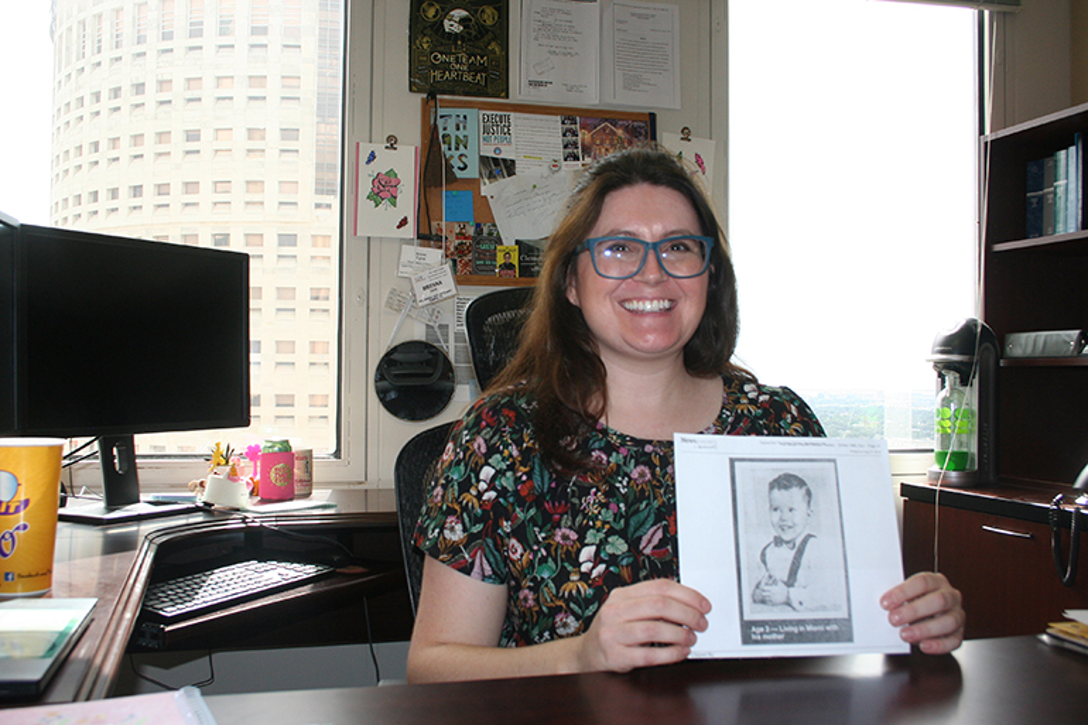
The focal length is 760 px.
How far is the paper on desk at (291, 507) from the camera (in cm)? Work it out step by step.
Opposite edges: (247, 508), (335, 503)
Actual size ≈ 20.2 cm
Size in the image = √((335 - 247)² + (508 - 503)²) = 88 px
Depth = focal length · actual size / size in the image = 760 · 20.2 / 88 = 174.5 cm
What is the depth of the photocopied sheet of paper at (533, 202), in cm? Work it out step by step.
Opposite edges: (489, 205), (571, 189)
Actual size ≈ 23.5 cm
Size in the image = √((571 - 489)² + (205 - 189)²) = 84 px
Depth = focal length · actual size / size in the image = 760 · 23.5 / 84 = 212.6 cm
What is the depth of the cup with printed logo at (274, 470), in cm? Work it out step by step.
Opposite edges: (276, 439), (276, 500)
Actual size ≈ 14.9 cm
Size in the image = 500 - 439 = 61 px
Depth = focal length · actual size / size in the image = 760 · 14.9 / 61 = 185.6 cm
